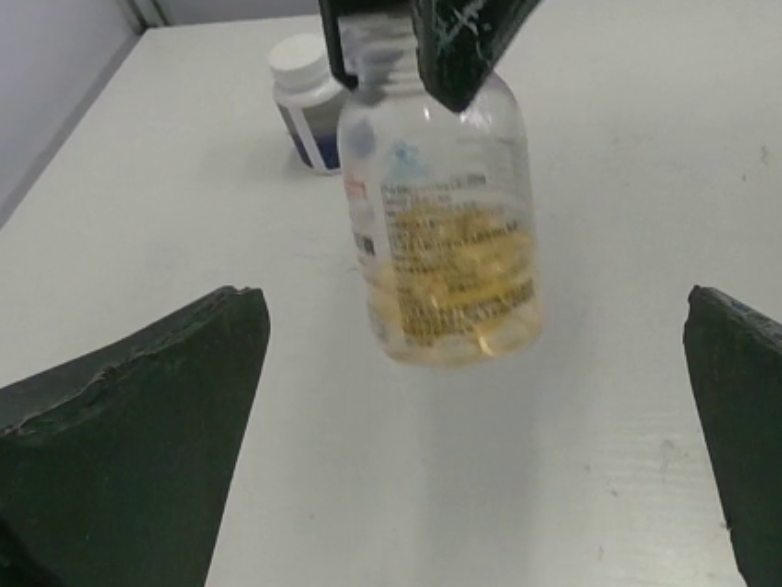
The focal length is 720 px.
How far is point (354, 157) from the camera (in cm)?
18.4
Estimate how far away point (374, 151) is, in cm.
17.9
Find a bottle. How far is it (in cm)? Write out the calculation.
Pixel: (435, 175)
Edge pixels: (348, 197), (529, 177)
Span in pixels = sqrt((529 - 348)**2 + (197 - 177)**2) = 182 px
Actual span ~ 4.8 cm
Distance from the camera = focal length * actual span / span in pixels = 720 * 4.8 / 182 = 19.0 cm
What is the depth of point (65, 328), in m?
0.45
